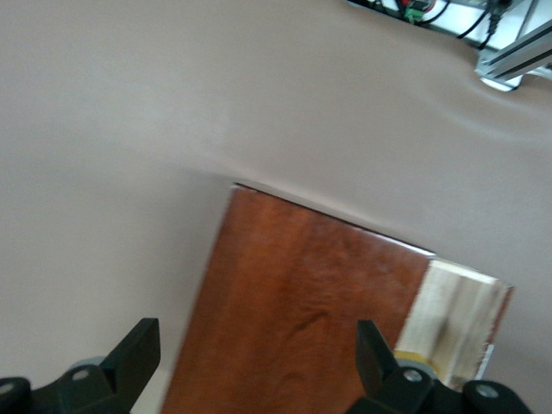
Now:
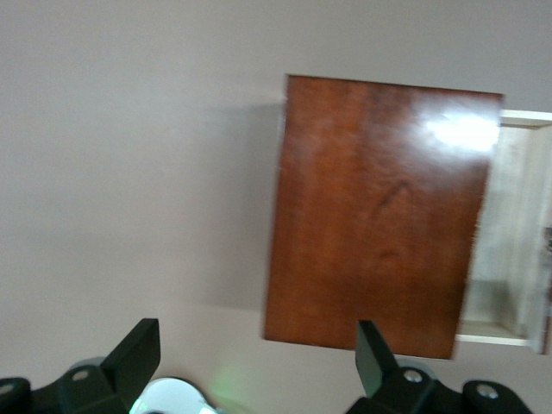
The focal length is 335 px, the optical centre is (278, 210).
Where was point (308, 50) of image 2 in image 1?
[281, 134]
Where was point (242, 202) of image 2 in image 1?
[184, 263]
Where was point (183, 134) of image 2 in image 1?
[140, 182]
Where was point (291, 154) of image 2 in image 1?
[222, 260]
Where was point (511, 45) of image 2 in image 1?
[469, 179]
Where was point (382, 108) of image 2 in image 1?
[319, 238]
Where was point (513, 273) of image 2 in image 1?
hidden
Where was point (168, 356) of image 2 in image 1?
hidden
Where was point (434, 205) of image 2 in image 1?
[348, 340]
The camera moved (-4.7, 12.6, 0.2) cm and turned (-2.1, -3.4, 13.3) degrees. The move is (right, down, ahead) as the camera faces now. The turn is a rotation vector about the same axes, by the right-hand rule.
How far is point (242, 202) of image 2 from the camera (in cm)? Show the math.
In image 1: (184, 263)
Lens distortion: small
Without the rotation = (184, 263) rotated by (2.1, 3.4, -13.3) degrees = (218, 267)
Shift in y = 267 − 202 = 65 px
Pixels from centre = 267 − 210 = 57 px
Depth = (focal length × move down − pixels from centre × move ahead) ÷ shift = (335 × 12.6 − 57 × 0.2) ÷ 65 = (4221 − 11.4) ÷ 65 = 4209.6 ÷ 65 = 64.8 cm
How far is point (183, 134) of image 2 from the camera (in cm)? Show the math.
In image 1: (140, 182)
Lens distortion: small
Without the rotation = (140, 182) rotated by (2.1, 3.4, -13.3) degrees = (158, 200)
Shift in y = 200 − 134 = 66 px
Pixels from centre = 200 − 210 = -10 px
Depth = (focal length × move down − pixels from centre × move ahead) ÷ shift = (335 × 12.6 − (-10) × 0.2) ÷ 66 = (4221 − (-2)) ÷ 66 = 4223 ÷ 66 = 64.0 cm
